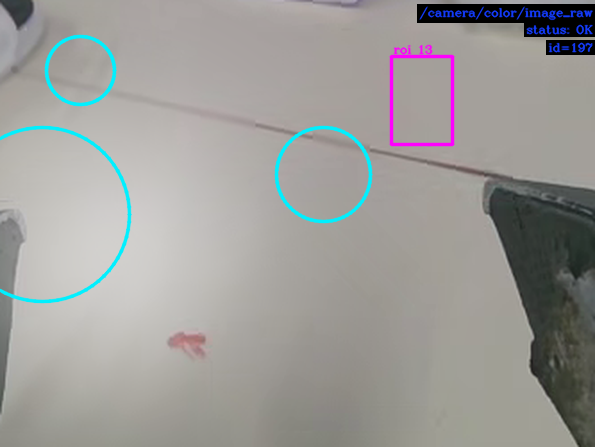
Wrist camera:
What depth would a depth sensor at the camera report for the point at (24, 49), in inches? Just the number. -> 14.5
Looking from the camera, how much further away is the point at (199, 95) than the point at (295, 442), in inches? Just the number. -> 5.8
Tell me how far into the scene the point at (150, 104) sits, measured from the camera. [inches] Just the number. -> 13.2
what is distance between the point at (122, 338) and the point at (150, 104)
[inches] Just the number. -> 5.9
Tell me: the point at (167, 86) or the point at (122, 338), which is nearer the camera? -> point at (122, 338)
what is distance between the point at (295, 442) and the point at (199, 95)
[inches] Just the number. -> 7.8
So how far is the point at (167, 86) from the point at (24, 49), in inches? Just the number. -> 3.6
